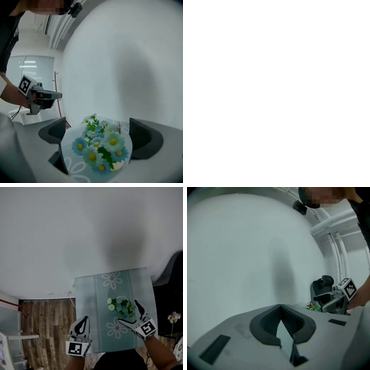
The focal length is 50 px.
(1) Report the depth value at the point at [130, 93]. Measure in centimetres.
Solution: Estimated at 28.3 centimeters.
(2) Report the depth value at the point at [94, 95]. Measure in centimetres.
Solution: Estimated at 53.1 centimeters.
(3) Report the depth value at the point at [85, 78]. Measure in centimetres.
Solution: Estimated at 63.5 centimeters.
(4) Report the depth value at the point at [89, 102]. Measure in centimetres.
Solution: Estimated at 60.5 centimeters.
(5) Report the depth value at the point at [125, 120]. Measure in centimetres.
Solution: Estimated at 30.4 centimeters.
